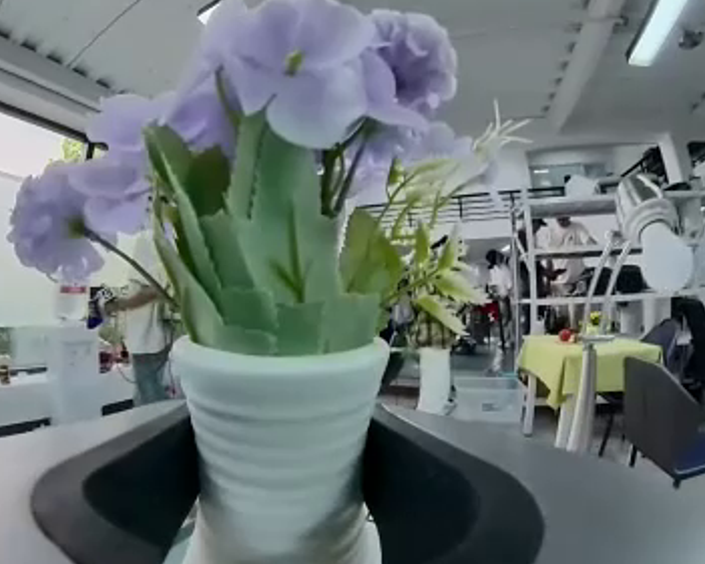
the spot at column 388, row 394 depth from viewpoint (feet) = 9.7
depth to the spot at column 169, row 65 (feet) = 5.7
distant one of the spot at column 77, row 63, the spot at column 448, row 117 = spot at column 448, row 117
the spot at column 55, row 121 depth value (feet) = 5.3
viewer distance to the spot at column 535, row 374 (feet) = 6.3
line length the spot at column 448, row 117 to the spot at column 169, row 65 (feet) = 8.6
the spot at column 535, row 374–the spot at column 87, row 101 distance (feet) = 12.8
the spot at column 87, row 101 camera depth (feet) = 5.3
